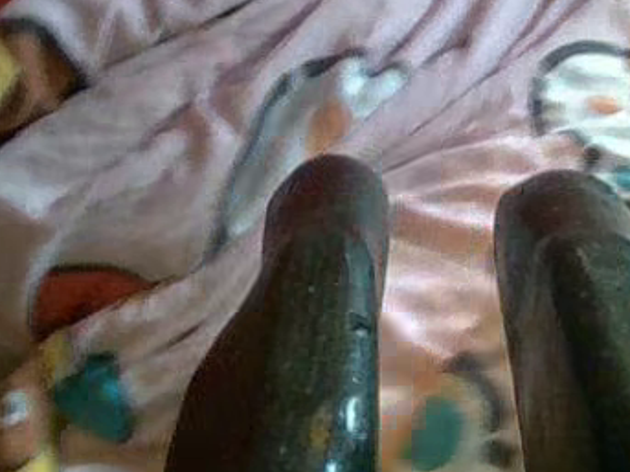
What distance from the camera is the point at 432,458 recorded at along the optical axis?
28.1cm

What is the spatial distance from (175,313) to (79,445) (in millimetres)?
68

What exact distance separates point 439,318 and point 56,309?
0.168 metres

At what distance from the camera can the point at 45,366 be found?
336mm

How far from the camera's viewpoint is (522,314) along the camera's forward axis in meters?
0.085

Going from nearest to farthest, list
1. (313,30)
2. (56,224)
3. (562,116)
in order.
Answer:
(56,224) → (313,30) → (562,116)

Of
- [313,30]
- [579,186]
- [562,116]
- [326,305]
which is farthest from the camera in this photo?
[562,116]

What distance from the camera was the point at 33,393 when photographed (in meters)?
0.332

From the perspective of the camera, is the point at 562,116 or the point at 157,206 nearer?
the point at 157,206

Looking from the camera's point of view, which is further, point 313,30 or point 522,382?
point 313,30

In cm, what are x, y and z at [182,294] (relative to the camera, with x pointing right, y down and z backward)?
(-6.0, 2.6, -34.7)

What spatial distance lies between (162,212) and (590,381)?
29.5 cm

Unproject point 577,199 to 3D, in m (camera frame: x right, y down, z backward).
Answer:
(0.031, -0.004, -0.086)

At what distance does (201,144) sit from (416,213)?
0.117 meters

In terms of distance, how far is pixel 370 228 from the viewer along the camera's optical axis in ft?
0.281

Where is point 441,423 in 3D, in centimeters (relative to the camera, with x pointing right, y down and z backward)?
(4.8, 7.0, -28.4)

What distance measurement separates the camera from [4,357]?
0.345 metres

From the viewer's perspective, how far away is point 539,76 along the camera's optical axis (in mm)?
483

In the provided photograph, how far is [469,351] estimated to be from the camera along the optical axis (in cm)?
29.3

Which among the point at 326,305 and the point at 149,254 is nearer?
the point at 326,305

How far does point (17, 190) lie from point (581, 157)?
0.305 m

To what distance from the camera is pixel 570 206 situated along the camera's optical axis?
8.4cm
